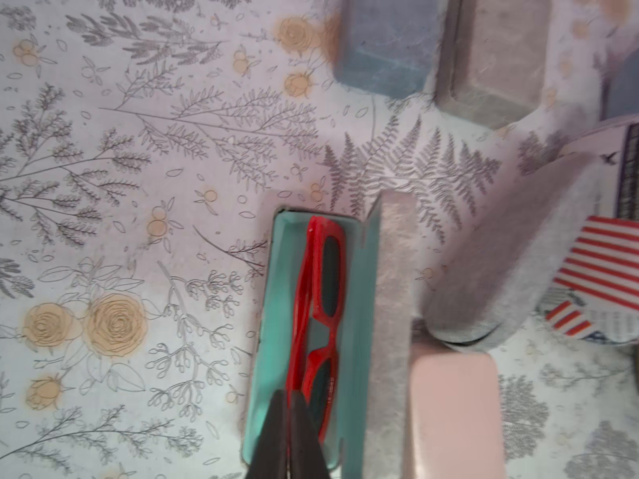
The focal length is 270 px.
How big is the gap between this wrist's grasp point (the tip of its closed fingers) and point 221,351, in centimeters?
10.8

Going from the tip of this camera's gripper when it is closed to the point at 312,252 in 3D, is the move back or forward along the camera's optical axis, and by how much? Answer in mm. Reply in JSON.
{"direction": "forward", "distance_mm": 84}

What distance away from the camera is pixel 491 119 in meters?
0.238

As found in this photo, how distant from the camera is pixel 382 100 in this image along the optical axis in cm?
23.1

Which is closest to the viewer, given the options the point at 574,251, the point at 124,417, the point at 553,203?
the point at 124,417

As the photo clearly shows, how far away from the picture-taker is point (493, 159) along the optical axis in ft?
0.817

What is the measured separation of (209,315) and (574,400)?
30.6 cm

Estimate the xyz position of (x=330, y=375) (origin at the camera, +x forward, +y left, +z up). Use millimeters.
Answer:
(176, -6, -84)

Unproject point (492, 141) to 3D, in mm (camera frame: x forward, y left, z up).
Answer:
(251, -149, 80)

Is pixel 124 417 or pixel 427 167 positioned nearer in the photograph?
pixel 124 417

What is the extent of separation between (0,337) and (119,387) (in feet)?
0.259

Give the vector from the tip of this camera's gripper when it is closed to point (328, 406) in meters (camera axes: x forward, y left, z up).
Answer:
(0.081, -0.014, -0.050)

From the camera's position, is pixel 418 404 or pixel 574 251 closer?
pixel 418 404

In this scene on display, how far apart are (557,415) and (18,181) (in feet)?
1.437

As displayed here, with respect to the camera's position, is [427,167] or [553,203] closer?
[553,203]

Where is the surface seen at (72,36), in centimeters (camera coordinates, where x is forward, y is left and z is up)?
(18.0, 17.7, 13.7)

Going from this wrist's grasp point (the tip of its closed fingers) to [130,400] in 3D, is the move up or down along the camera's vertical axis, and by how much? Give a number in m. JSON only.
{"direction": "down", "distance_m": 0.047}

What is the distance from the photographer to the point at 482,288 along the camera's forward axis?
17.3 centimetres

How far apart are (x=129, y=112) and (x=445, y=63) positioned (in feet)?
0.818

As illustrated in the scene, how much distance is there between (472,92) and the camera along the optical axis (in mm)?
217

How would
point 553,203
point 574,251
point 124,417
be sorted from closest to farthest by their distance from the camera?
point 124,417 → point 553,203 → point 574,251

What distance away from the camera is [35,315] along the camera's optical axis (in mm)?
155

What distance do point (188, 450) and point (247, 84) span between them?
0.250 m

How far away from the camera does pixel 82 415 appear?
0.156 m

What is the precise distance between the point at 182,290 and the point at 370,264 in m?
0.129

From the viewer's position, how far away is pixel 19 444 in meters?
0.146

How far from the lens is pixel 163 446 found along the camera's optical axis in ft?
0.541
